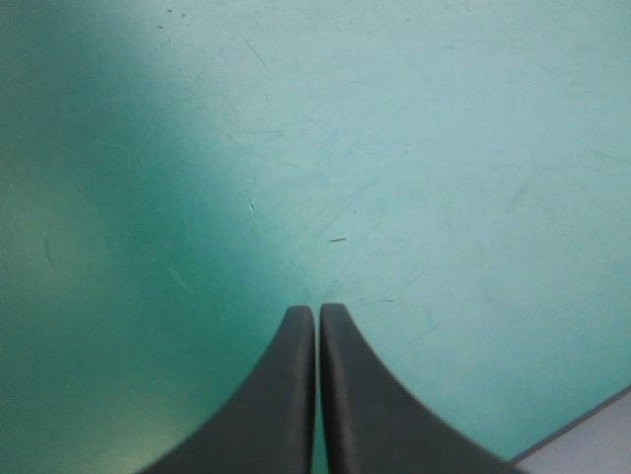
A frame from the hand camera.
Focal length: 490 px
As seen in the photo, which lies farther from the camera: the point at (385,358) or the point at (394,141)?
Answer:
The point at (394,141)
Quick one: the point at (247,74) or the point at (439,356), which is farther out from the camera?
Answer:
The point at (247,74)
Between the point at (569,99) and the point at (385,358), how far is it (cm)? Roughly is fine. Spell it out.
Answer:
Eighteen centimetres
